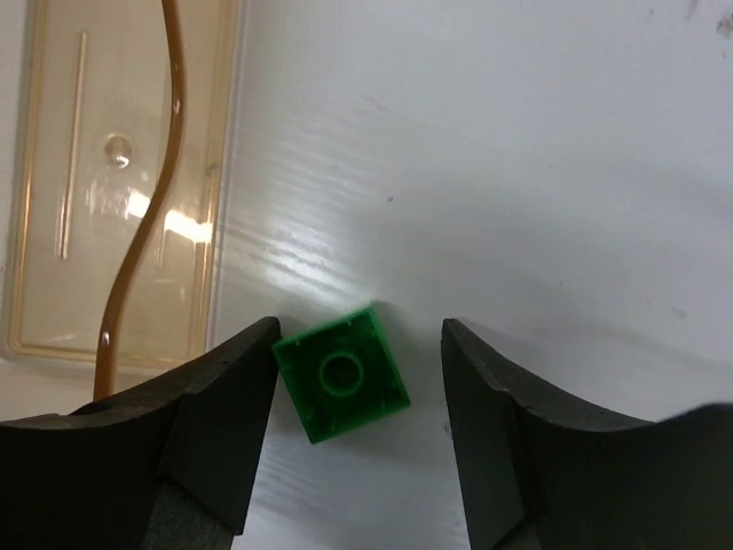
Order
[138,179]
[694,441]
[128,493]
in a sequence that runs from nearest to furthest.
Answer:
[694,441]
[128,493]
[138,179]

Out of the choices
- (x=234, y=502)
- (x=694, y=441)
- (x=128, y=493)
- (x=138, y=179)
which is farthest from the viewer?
(x=138, y=179)

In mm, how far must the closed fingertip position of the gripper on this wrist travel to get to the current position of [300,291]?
23

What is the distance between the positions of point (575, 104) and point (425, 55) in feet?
0.173

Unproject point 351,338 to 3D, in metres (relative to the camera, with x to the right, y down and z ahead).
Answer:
(-0.007, 0.019, 0.131)

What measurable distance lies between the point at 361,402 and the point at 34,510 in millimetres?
90

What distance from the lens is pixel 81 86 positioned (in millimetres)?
148

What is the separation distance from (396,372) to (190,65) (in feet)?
0.394

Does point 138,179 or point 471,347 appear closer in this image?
point 471,347

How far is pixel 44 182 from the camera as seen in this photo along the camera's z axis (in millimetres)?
148

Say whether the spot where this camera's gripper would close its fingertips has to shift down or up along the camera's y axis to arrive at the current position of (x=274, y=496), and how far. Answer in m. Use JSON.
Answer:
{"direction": "down", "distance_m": 0.057}

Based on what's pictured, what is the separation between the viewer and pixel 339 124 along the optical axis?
149 mm

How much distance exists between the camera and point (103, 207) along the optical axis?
5.86 inches

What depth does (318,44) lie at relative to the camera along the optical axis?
14.8 cm

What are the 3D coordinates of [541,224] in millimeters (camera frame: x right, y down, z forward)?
(55, -16, 150)

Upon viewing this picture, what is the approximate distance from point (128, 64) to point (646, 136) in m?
0.175

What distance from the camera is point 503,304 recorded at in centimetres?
15.1

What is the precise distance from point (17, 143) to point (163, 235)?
57 mm

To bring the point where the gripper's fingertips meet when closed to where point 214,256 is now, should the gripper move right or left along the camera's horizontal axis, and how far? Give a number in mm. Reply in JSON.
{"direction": "left", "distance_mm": 48}

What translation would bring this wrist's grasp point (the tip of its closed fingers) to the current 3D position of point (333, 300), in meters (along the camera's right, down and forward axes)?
(-0.008, -0.009, 0.001)

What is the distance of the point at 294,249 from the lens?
0.491 feet

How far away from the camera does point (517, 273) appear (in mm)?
150

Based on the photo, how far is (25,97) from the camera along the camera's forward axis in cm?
14.8

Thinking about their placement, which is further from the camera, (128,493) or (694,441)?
(128,493)

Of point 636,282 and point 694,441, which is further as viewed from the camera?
point 636,282

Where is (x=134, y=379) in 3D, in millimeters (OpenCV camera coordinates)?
(-82, 36, 150)

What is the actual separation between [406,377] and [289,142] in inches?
3.44
